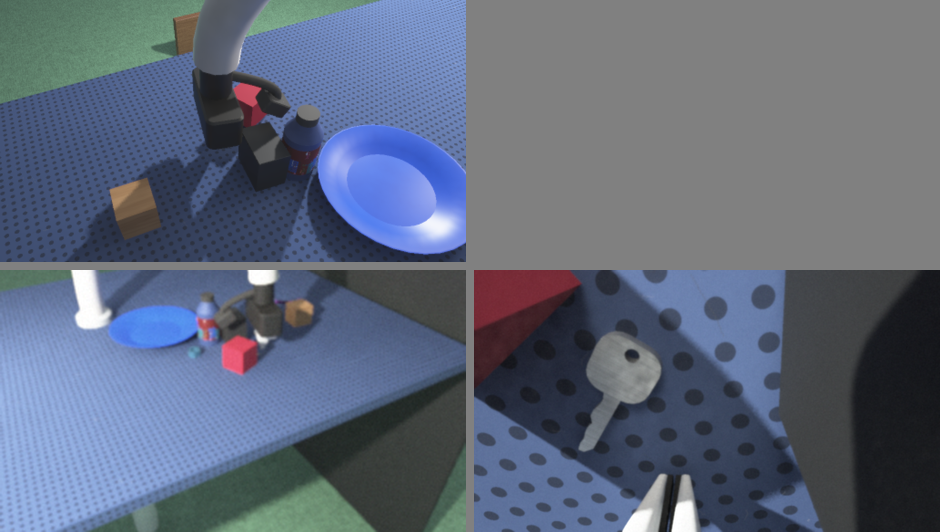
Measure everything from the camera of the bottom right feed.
**Checking: how far is the key at <619, 378> from my camera right now?**
7.7 cm.

**From where the camera sits, does pixel <834, 301> lie nearer than pixel <568, 412>? Answer yes or no.**
Yes.

**Compute the depth of pixel <617, 395> in camera coordinates.**
8.0 cm.

**What distance is pixel <580, 437> from the camera at?**
9.2 cm.

**Pixel <834, 301> to pixel <568, 412>, how far?**
7.9 cm.

